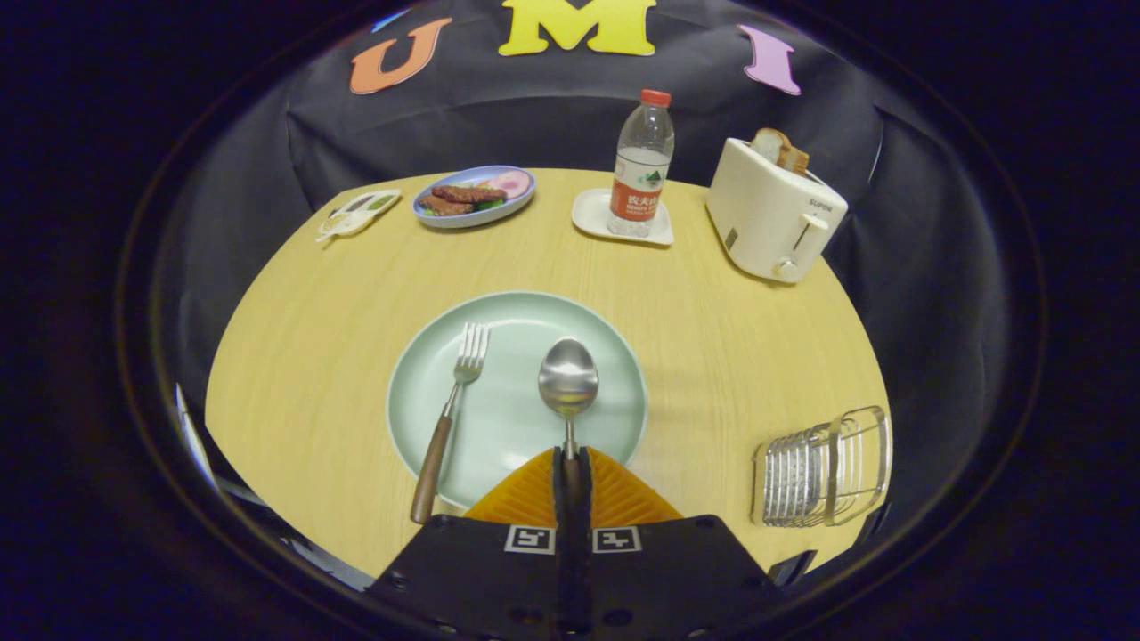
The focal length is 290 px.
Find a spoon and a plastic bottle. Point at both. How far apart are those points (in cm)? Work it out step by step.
Spoon: at (567, 372), depth ~ 18.3 cm
Plastic bottle: at (647, 132), depth ~ 22.2 cm
Difference across the image ~ 27.3 cm
Depth difference = 22.2 - 18.3 = 3.9 cm
Total distance = sqrt(difference across the image**2 + depth difference**2) = sqrt(27.3**2 + 3.9**2) = 27.6 cm
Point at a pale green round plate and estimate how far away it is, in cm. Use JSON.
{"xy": [508, 425], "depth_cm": 20.2}
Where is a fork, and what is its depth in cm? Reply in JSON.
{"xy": [476, 332], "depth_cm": 24.6}
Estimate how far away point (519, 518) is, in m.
0.075
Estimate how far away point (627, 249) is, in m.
0.347
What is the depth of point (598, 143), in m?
0.520
